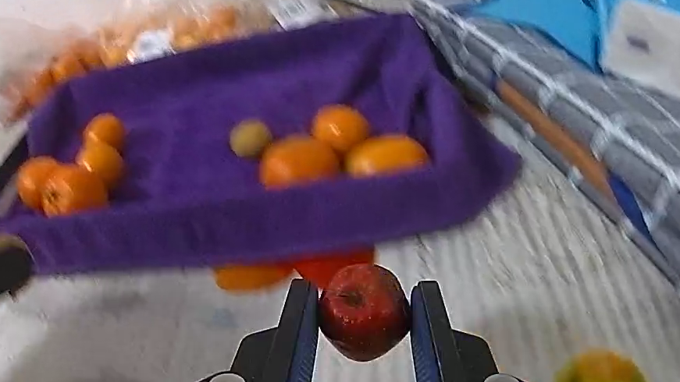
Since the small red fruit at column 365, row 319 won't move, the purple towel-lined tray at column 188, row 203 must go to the right in the image to meet it.
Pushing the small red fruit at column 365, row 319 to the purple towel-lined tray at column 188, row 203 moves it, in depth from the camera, farther
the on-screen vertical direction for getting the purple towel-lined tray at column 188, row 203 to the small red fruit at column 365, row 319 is down
